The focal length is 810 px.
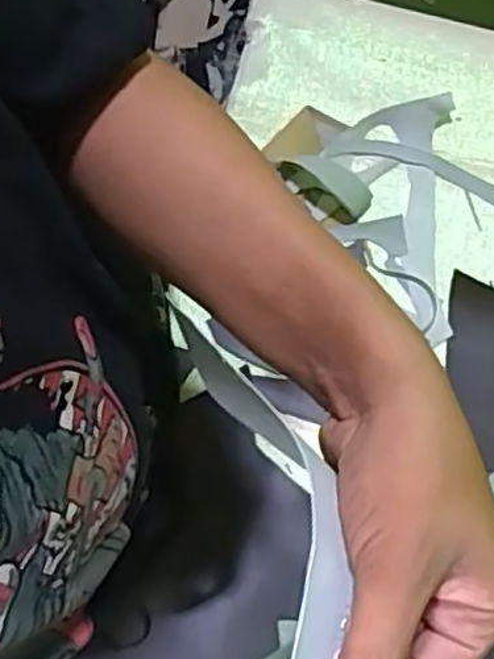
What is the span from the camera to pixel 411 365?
0.32 meters

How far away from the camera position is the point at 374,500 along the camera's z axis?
307mm

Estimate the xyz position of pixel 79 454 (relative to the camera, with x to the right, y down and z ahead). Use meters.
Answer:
(-0.079, 0.057, 0.398)

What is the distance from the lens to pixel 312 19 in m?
0.79

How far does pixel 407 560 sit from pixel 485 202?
0.54m

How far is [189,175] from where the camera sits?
0.38m

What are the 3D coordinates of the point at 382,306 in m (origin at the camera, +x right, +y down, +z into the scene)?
(0.057, -0.010, 0.341)

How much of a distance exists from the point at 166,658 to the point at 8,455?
423mm

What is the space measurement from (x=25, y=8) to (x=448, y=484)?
257 millimetres

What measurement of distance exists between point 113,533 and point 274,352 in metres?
0.16

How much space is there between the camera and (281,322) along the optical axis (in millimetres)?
361

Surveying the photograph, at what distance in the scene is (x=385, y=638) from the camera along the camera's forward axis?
0.30m

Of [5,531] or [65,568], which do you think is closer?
[5,531]

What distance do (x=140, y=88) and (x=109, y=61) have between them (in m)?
0.03

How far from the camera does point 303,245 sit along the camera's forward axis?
0.35 meters

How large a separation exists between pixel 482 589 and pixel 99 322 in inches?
9.19

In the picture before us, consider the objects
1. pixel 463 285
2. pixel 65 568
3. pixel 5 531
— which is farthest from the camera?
pixel 463 285

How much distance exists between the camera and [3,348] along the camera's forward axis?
32.3cm

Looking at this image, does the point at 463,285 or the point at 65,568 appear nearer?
the point at 65,568

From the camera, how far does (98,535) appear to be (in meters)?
0.43

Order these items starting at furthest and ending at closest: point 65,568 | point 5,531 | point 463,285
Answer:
1. point 463,285
2. point 65,568
3. point 5,531

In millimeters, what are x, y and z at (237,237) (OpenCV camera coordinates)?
(-4, -43, 368)
